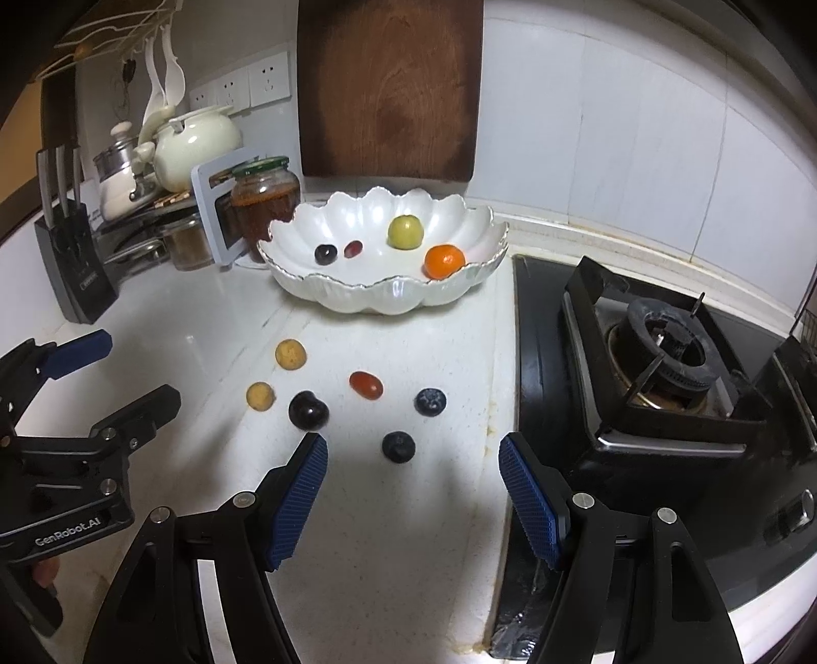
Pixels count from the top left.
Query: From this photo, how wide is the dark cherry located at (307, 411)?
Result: about 2.9 cm
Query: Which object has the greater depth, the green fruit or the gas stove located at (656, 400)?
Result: the green fruit
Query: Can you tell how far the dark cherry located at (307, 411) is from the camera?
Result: about 20.6 cm
